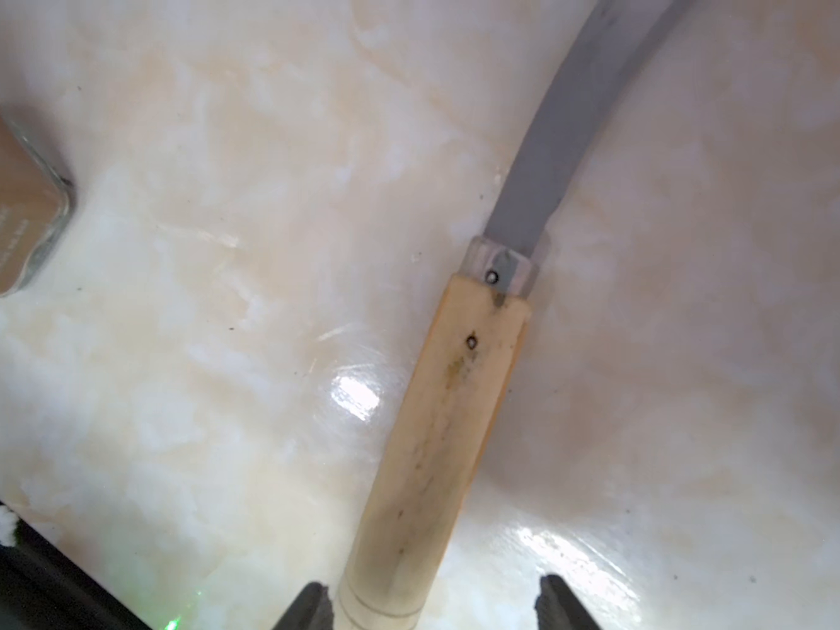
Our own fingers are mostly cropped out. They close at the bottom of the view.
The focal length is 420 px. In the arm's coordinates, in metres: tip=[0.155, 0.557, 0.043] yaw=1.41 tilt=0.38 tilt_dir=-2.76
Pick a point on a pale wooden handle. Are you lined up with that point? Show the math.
Pale wooden handle: pixel (472, 344)
Where the gripper would land: (457, 548)
Gap right in the image ≈ 0.006 m
Gap up in the image ≈ 0.055 m
Image right, in the arm's axes = (cos(yaw), sin(yaw)) = (cos(1.41), sin(1.41)) = (0.160, 0.987)
Image up, in the arm's axes = (-sin(yaw), cos(yaw)) = (-0.987, 0.160)
Move = gap right × image right + gap up × image up = 0.006 × (0.160, 0.987) + 0.055 × (-0.987, 0.160) = (-0.053, 0.015) m
Goal = tip + move = (0.155, 0.557) + (-0.053, 0.015) = (0.102, 0.572) m
Distance to move = √((-0.053)² + 0.015²) = 0.055 m
Lined up (within 0.02 m)? 0.055 ≥ 0.02, so no
